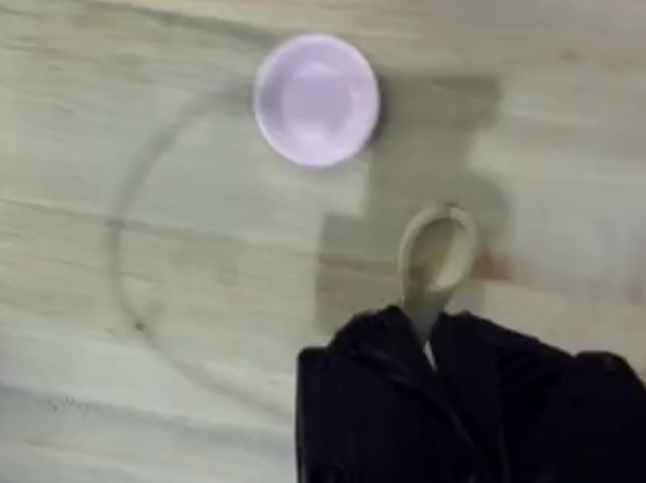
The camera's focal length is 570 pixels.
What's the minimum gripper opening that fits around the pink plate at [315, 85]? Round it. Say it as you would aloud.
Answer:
Eight centimetres.
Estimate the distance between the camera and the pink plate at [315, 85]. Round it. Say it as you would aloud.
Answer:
Thirty-six centimetres.
